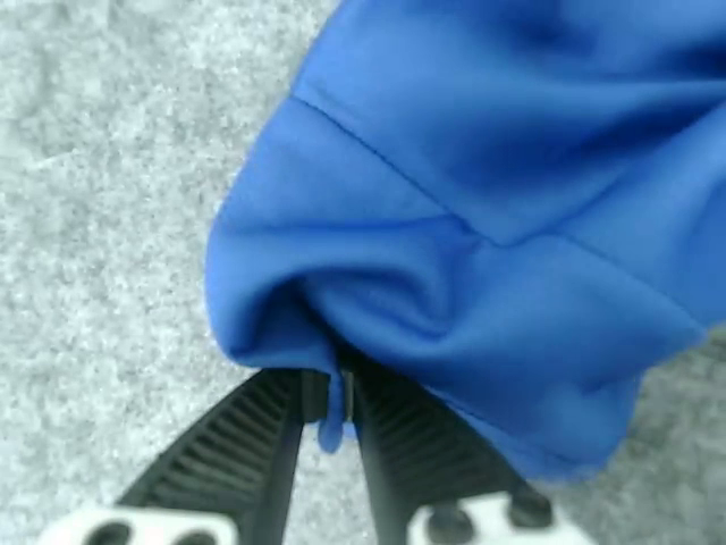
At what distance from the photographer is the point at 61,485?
0.134 metres

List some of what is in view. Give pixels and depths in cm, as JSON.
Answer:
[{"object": "blue shirt", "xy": [475, 204], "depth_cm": 11.4}]

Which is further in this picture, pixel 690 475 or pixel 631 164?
pixel 690 475

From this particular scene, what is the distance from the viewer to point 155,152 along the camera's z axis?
0.386 ft

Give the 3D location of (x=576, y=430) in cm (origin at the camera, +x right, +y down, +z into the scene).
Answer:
(5.0, 3.6, 12.0)

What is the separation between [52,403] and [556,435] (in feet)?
0.407

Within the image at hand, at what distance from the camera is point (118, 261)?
0.122 meters

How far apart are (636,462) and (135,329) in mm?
131

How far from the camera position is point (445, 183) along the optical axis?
0.113 metres

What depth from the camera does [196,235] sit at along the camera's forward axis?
0.397ft

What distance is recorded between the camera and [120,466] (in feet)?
0.437

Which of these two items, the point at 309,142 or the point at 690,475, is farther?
the point at 690,475

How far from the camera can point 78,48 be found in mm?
113

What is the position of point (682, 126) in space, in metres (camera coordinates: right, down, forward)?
(0.068, -0.031, 0.108)

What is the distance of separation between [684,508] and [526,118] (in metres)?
0.110

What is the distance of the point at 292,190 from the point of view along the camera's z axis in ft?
0.366

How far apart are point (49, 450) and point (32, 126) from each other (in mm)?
81
